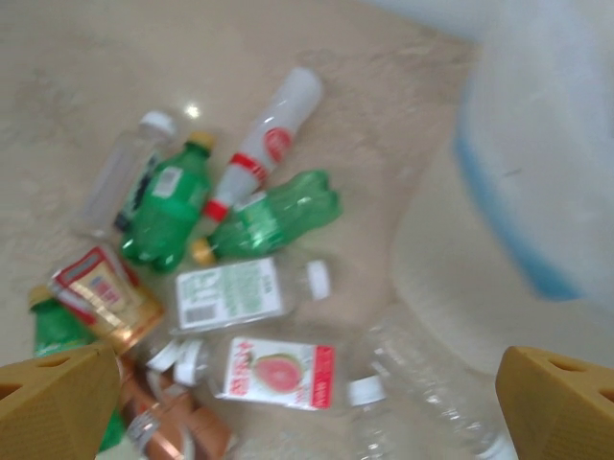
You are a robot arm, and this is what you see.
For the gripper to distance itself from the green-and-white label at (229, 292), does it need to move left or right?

right

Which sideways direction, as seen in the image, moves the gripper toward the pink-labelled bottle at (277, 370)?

left

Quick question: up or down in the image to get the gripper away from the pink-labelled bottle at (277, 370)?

up

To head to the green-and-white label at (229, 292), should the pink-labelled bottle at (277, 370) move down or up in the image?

up

